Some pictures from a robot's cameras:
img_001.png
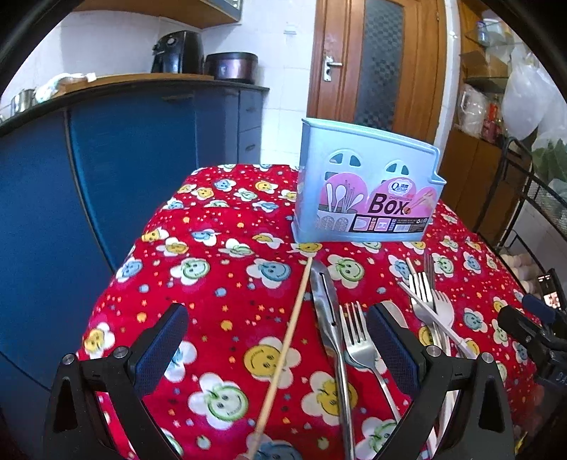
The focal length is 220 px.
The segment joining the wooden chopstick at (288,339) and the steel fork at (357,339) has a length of 2.3in.
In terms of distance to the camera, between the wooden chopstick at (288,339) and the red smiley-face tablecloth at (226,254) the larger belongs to the red smiley-face tablecloth.
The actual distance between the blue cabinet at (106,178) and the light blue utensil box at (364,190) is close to 20.3in.
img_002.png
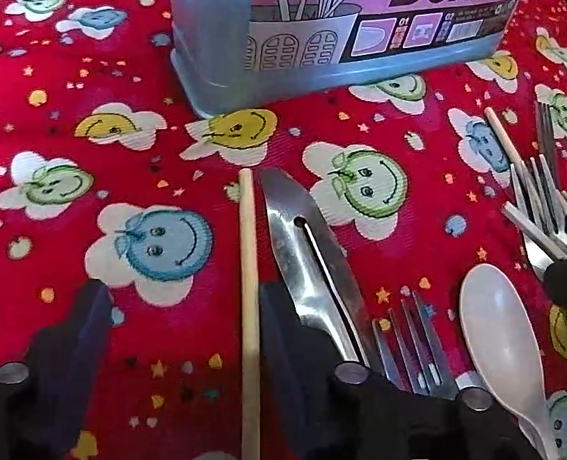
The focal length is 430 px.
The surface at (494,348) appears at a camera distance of 5.2in.
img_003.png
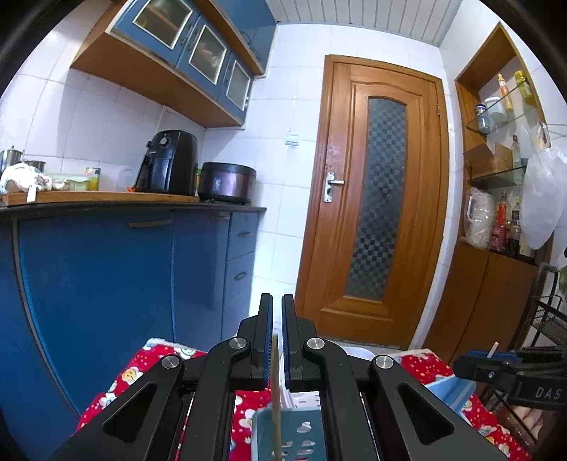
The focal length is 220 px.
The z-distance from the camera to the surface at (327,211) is 49.5in.
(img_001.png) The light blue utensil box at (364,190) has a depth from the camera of 8.2in.
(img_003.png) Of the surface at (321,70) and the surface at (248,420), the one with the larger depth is the surface at (321,70).
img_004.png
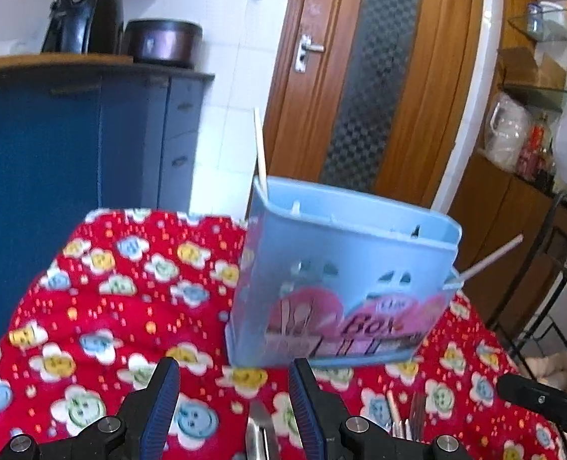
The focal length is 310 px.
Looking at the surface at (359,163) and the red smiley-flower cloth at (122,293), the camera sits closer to the red smiley-flower cloth at (122,293).
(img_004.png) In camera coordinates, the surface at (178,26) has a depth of 36.6in.
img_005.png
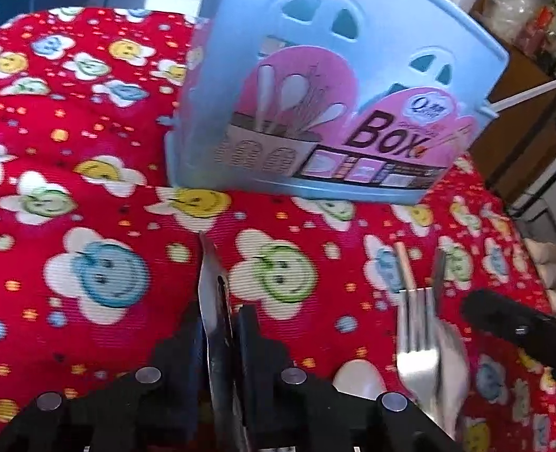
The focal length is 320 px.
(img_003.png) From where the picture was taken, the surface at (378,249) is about 48.1in away.
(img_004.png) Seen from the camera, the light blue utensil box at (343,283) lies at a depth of 7.7in.
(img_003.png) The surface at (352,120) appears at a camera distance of 45.2in.
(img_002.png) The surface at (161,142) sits 6.4in from the camera.
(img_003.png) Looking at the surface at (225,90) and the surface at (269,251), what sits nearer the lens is the surface at (225,90).
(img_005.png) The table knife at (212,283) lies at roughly 4.7in from the camera.
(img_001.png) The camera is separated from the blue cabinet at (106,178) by 14.5in.
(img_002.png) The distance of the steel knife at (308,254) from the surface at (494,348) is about 3.0in.
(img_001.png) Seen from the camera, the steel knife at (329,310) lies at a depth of 6.5in.
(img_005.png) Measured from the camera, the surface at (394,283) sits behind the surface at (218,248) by 1.6in.
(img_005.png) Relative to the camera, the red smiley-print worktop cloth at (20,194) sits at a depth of 4.9in.
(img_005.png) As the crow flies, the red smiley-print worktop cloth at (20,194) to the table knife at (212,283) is 4.3in.
